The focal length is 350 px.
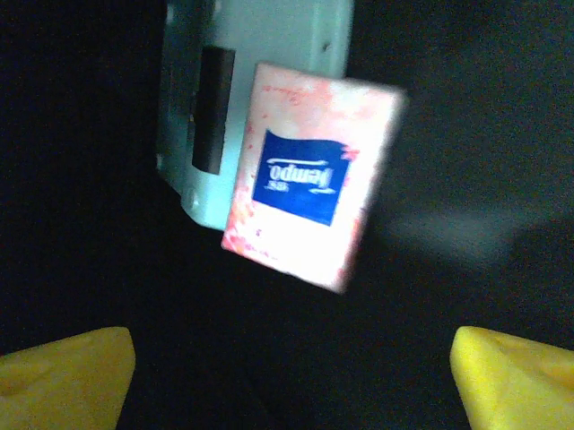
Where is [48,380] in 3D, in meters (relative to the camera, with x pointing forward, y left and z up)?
(0.065, 0.045, -0.031)

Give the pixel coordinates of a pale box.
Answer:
[260, 54]

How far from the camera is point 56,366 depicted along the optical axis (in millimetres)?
69

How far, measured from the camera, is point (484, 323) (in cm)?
13.1

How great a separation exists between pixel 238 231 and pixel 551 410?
117 millimetres

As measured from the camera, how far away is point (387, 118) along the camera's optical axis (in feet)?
0.40

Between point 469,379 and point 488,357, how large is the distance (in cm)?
1.2

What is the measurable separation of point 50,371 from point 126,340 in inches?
0.93

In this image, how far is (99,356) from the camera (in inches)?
3.09

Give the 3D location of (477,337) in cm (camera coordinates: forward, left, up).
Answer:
(8.3, -4.5, -3.0)

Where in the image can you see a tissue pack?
(309, 184)

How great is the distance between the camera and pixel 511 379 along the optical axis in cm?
7.0

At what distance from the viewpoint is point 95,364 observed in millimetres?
77

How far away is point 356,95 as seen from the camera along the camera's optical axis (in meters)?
0.12

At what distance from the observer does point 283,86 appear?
0.13m
